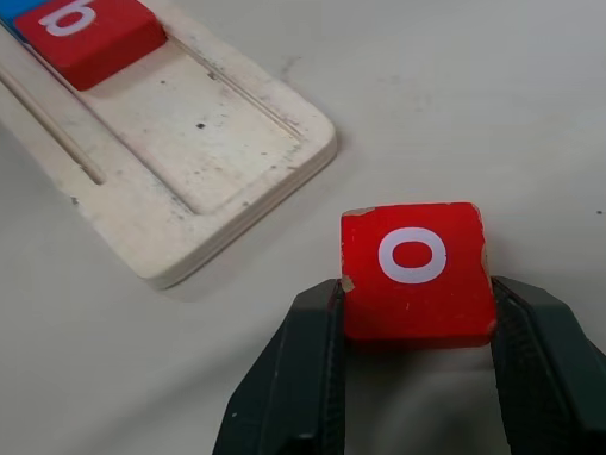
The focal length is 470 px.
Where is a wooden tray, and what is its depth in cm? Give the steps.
Position in the image: (198, 162)
Edge pixels: (56, 185), (219, 41)
Span in the image = √((219 − 56)² + (185 − 41)²) = 217 px
Real span ≈ 6.0 cm
Distance from the camera = focal length × real span ÷ span in the image = 470 × 6.0 ÷ 217 = 13.0 cm
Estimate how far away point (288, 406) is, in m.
0.061
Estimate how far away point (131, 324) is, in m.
0.100
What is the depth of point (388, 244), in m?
0.095
